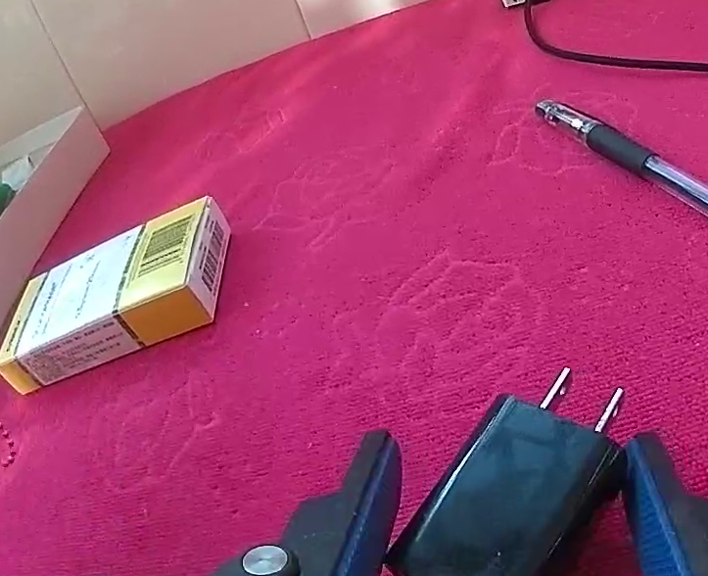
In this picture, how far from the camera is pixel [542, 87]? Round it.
10in
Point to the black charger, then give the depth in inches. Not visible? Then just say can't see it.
[517, 526], 4in
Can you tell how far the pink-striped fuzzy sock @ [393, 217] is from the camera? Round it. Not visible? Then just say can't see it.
can't see it
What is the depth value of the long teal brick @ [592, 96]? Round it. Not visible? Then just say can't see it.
can't see it
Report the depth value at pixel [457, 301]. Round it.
7in
